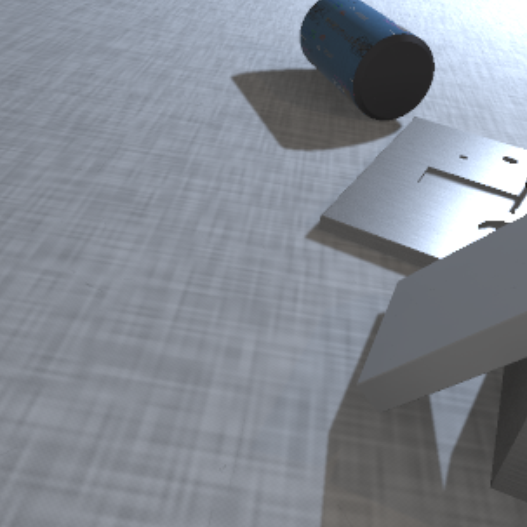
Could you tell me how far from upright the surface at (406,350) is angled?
~39°
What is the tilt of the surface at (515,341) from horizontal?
~90°
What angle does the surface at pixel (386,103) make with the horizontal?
~90°
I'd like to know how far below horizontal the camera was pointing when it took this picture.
~35°
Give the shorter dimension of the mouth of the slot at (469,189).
~1.1 inches
